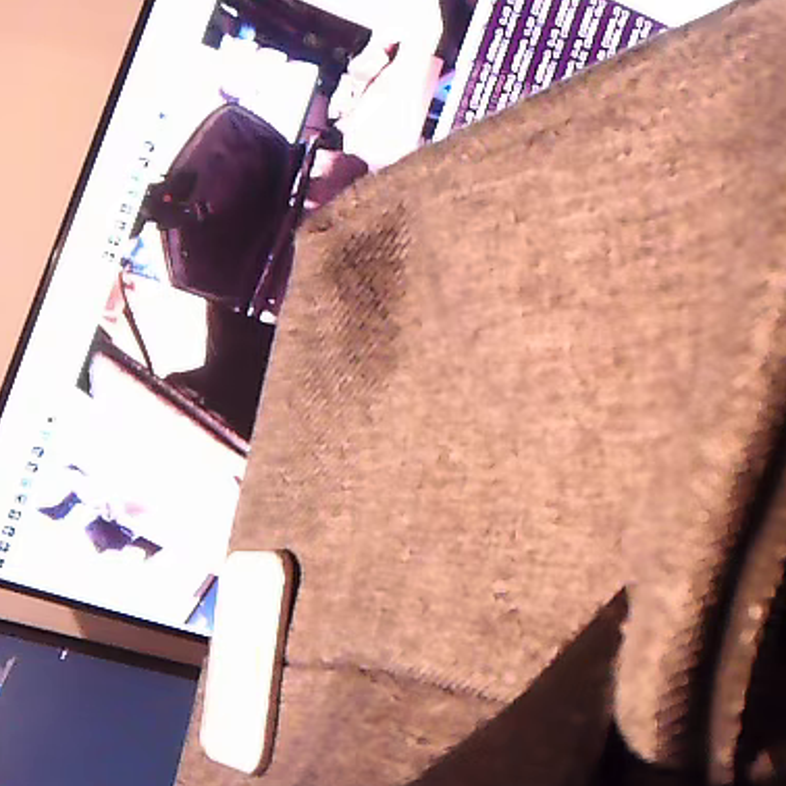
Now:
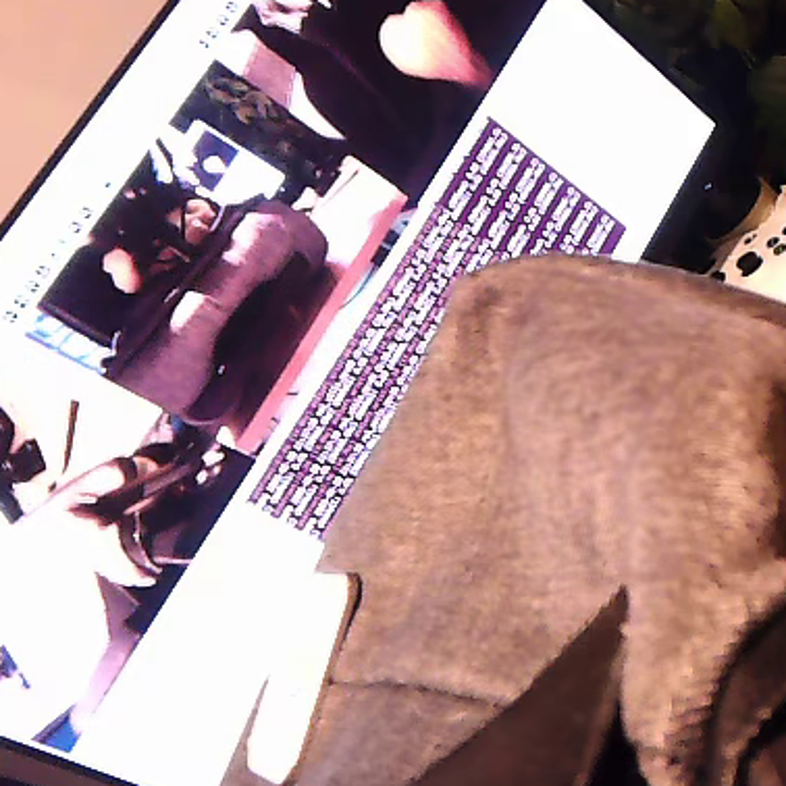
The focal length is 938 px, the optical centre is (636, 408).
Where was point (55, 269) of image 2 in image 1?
[135, 205]
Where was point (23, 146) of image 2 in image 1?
[86, 99]
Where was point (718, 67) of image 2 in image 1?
out of view
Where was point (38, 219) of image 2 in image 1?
[110, 162]
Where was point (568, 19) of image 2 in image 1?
out of view
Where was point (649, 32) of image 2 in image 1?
out of view
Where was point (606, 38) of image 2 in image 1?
out of view
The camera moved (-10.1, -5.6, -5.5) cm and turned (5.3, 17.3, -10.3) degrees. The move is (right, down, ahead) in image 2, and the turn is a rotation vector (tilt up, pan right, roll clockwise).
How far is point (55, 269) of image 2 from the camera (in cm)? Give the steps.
In image 1: (135, 205)
Lens distortion: small
With the camera's turn undone = (135, 205) rotated by (-5.3, -17.3, 10.3) degrees = (-242, 123)
Disparity in x = -242 - 55 = -297 px
Pixels from centre = -242 - 636 = -878 px
Depth = (focal length · move right - pixels from centre · move ahead) / disparity = (938 · (-10.1) - (-878) · (-5.5)) / (-297) = (-9473.8 - 4829) / (-297) = -14302.8 / (-297) = 48.2 cm
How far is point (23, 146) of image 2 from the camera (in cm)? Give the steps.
In image 1: (86, 99)
Lens distortion: small
With the camera's turn undone = (86, 99) rotated by (-5.3, -17.3, 10.3) degrees = (-279, -15)
Disparity in x = -279 - 23 = -302 px
Pixels from centre = -279 - 636 = -915 px
Depth = (focal length · move right - pixels from centre · move ahead) / disparity = (938 · (-10.1) - (-915) · (-5.5)) / (-302) = (-9473.8 - 5032.5) / (-302) = -14506.3 / (-302) = 48.0 cm
